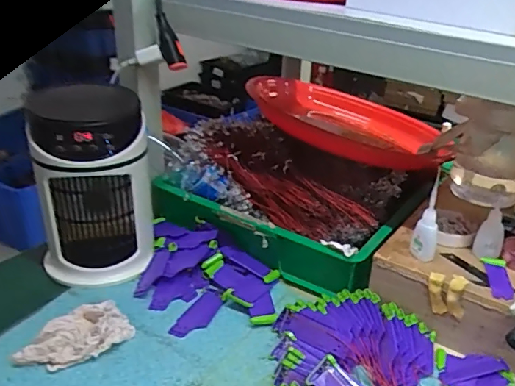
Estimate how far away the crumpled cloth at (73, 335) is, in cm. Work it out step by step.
Opposite edges: (14, 364), (122, 313)
Real size ≈ 13.3 cm
Size in the image = sqrt((122 - 14)^2 + (364 - 313)^2) = 119 px
Focal length ≈ 480 px
Distance from the camera = focal length * real size / size in the image = 480 * 13.3 / 119 = 53.6 cm
